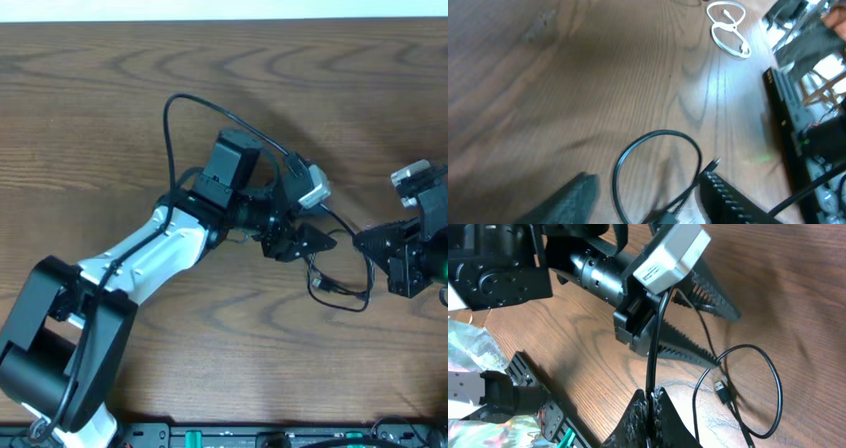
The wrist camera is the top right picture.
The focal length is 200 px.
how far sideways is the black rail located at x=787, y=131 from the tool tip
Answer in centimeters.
24.1 centimeters right
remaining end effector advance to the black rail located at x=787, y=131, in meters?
0.228 meters
